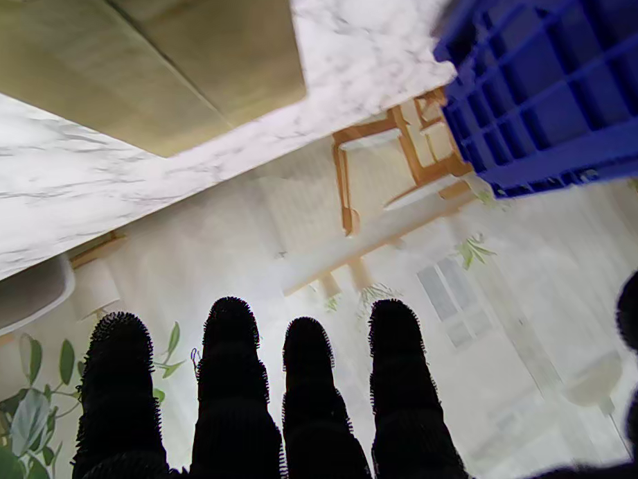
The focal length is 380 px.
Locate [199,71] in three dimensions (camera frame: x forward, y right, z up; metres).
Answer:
(0.130, -0.041, 0.057)

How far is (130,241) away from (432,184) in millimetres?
512

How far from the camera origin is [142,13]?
93mm

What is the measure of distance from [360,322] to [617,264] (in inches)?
21.03

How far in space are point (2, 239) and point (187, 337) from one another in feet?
0.80

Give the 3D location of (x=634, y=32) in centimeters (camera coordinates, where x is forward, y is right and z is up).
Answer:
(14.0, 11.9, 7.8)

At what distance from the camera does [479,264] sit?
0.68 meters

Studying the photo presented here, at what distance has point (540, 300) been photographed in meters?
0.68

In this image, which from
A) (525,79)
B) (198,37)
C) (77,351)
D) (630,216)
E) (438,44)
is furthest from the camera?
(630,216)

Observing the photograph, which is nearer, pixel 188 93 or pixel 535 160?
pixel 188 93

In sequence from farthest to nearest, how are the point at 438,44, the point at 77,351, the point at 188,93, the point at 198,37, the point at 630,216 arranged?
the point at 630,216 → the point at 77,351 → the point at 438,44 → the point at 188,93 → the point at 198,37

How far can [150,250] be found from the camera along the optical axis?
52.9cm

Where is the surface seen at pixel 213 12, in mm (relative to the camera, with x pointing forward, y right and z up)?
(103, -29, 62)

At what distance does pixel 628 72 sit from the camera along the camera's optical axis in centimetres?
14.9

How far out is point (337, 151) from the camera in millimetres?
616

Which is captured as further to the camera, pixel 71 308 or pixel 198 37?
pixel 71 308

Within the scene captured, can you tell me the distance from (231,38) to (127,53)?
0.03 m

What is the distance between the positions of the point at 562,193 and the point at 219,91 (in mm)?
799

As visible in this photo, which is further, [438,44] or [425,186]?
[425,186]

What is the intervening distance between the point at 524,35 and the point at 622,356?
0.73 meters

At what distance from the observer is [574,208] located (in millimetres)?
747

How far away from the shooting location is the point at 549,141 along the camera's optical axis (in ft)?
0.69

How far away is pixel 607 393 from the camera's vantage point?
65.7 cm
